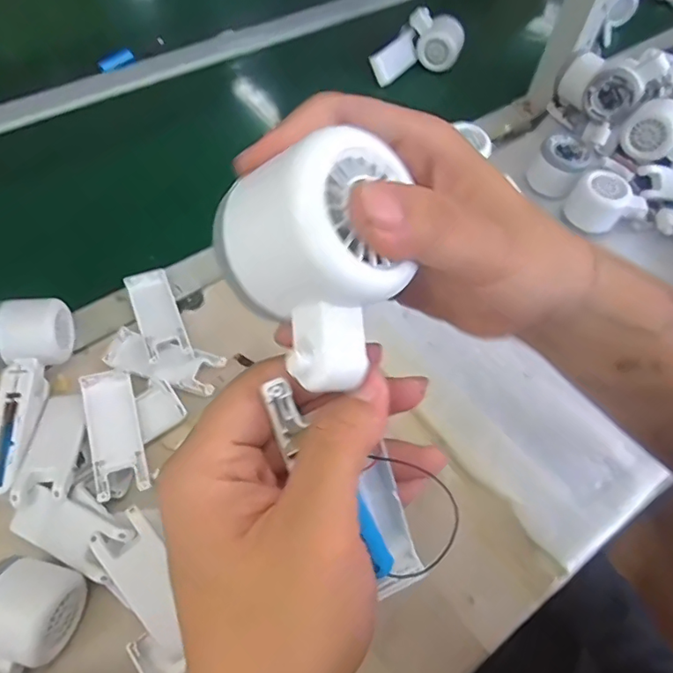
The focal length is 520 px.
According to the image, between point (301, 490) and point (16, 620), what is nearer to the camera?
point (301, 490)

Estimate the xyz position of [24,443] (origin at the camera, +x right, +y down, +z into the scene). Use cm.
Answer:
(-24.3, 8.3, 40.6)

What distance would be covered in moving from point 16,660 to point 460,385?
1.256ft

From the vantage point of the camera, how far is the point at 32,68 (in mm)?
992

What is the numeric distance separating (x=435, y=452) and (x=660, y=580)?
0.639m

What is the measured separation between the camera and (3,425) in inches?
15.99

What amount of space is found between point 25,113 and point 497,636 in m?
0.788

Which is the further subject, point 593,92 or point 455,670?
point 593,92

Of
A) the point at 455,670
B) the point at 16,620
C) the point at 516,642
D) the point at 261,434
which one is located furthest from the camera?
the point at 516,642

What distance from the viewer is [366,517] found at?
0.204 meters

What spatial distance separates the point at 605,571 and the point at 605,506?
10.4cm

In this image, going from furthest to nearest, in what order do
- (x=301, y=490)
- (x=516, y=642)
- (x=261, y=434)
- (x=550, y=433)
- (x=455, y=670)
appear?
(x=550, y=433) → (x=516, y=642) → (x=455, y=670) → (x=261, y=434) → (x=301, y=490)

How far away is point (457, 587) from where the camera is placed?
1.331ft

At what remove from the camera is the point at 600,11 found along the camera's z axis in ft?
2.044

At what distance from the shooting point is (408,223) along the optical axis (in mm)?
155

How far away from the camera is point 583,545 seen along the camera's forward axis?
423 mm

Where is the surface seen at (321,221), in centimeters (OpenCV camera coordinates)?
(-0.4, -3.4, 15.1)

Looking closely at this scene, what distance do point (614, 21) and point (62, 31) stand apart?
3.248ft

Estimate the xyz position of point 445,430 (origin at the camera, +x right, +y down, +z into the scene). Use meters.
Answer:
(0.096, 0.083, 0.460)

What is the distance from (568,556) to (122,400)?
388 mm

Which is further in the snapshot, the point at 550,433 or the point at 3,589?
the point at 550,433

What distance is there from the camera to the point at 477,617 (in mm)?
396

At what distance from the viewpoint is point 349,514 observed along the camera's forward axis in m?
0.155
